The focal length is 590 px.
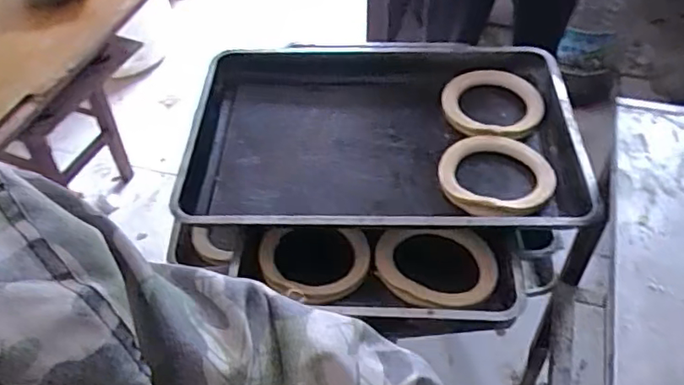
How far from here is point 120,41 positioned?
1.773m

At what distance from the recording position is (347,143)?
40.35 inches

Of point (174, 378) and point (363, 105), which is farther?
point (363, 105)

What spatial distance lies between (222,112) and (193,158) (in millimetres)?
141

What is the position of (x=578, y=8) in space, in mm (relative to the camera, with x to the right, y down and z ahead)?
(919, -713, 2294)

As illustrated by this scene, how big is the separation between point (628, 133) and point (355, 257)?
404 millimetres

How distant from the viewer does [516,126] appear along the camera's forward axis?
103.7 centimetres

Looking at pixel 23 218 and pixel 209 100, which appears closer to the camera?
pixel 23 218

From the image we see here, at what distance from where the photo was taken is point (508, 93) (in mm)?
1084

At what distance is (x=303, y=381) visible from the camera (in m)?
0.314

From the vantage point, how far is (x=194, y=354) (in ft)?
0.916

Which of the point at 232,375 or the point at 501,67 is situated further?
the point at 501,67

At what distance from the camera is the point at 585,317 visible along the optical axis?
57.26 inches

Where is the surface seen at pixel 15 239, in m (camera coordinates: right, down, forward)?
(-0.133, 0.019, 0.241)

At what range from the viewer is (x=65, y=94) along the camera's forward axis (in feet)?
5.929

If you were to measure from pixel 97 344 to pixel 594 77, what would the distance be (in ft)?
7.534

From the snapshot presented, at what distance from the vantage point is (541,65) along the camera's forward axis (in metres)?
1.121

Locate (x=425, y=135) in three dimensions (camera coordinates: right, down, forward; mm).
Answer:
(143, -98, 1013)

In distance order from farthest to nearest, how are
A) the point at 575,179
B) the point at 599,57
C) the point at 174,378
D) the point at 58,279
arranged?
1. the point at 599,57
2. the point at 575,179
3. the point at 174,378
4. the point at 58,279

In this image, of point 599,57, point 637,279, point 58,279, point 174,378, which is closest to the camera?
point 58,279

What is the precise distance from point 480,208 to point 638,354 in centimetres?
36.1

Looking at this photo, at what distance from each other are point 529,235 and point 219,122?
0.561 meters
